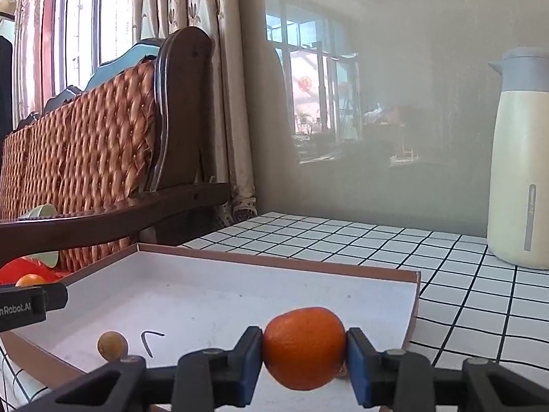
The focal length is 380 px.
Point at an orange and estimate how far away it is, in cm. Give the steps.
Position in the image: (303, 342)
Endpoints: (304, 308), (304, 390)
Apparent size = 390 − 308 = 82 px
Real size ≈ 2.9 cm
Depth = focal length × real size / apparent size = 380 × 2.9 / 82 = 13.4 cm
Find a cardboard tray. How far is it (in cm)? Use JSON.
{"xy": [188, 299], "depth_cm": 38.2}
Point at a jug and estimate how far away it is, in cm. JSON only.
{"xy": [539, 153], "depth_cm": 36.8}
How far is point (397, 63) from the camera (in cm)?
56.7
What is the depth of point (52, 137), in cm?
99.0
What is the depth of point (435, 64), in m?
0.53
